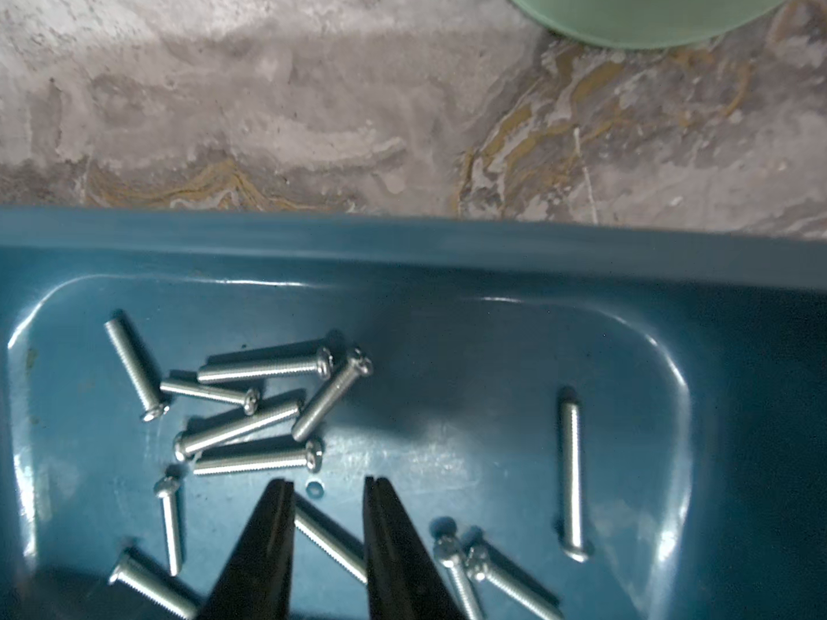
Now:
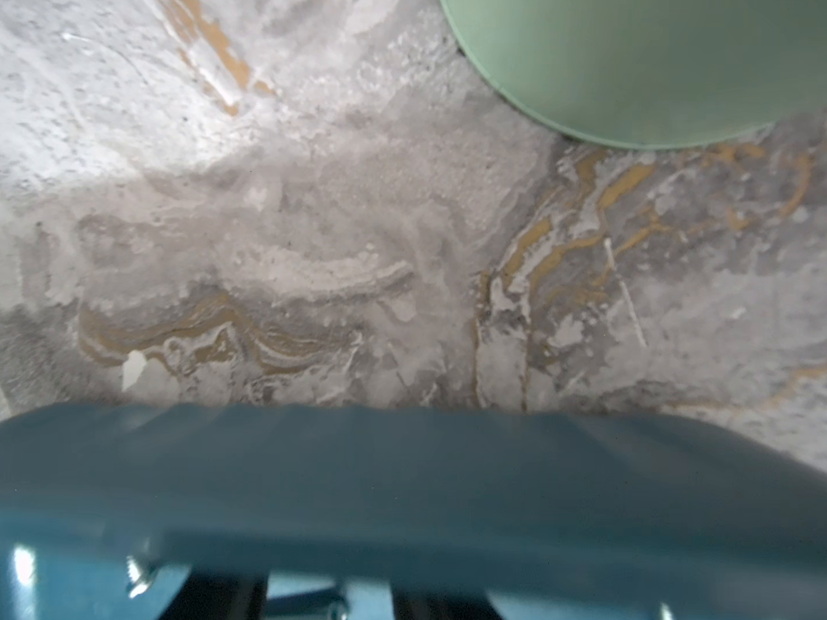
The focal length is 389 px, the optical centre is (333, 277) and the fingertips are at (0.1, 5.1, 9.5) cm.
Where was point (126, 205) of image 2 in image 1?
[141, 67]
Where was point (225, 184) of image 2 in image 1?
[239, 53]
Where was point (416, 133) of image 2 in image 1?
[419, 17]
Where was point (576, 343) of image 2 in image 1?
[540, 220]
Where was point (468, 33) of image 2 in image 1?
out of view
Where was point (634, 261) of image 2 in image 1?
[596, 149]
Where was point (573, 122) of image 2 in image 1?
[561, 17]
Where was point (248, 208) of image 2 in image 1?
[259, 78]
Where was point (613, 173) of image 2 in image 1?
[588, 68]
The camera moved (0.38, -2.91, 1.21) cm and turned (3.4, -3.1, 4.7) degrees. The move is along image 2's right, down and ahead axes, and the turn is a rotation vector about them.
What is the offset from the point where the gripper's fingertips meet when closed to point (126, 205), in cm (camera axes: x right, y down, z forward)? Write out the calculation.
Match in image 1: (141, 67)
Lens distortion: small, but non-square pixels can throw off triangulation
Depth ≈ 11.6 cm
Right of the camera ≈ -6.1 cm
Down from the camera ≈ -2.0 cm
Offset = (right, down, depth) − fingertips = (-6.1, -2.0, 11.6) − (0.1, 5.1, 9.5) = (-6.2, -7.1, 2.1) cm
Between the fingers? no
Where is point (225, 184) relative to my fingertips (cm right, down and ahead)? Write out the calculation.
Match in image 1: (239, 53)
Lens distortion: small, but non-square pixels can throw off triangulation
Depth ≈ 11.0 cm
Right of the camera = (x − centre x) × depth ÷ focal length = (225 − 333) × 11.0 ÷ 389 = -3.1 cm
Down from the camera = (y − centre y) × depth ÷ focal length = (184 − 277) × 11.0 ÷ 389 = -2.6 cm
Offset = (right, down, depth) − fingertips = (-3.1, -2.6, 11.0) − (0.1, 5.1, 9.5) = (-3.2, -7.7, 1.5) cm
Between the fingers? no
